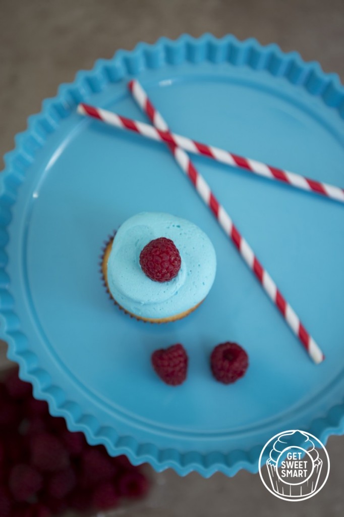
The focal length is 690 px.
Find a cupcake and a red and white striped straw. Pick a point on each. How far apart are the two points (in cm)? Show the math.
Cupcake: at (158, 266), depth ≈ 35.7 cm
Red and white striped straw: at (229, 227), depth ≈ 41.2 cm
Difference across the image ≈ 4.7 cm
Depth difference = 41.2 − 35.7 = 5.5 cm
Total distance = √(difference across the image² + depth difference²) = √(4.7² + 5.5²) = 7.2 cm
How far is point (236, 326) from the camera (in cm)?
40.5
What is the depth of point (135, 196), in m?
0.423
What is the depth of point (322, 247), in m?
0.417
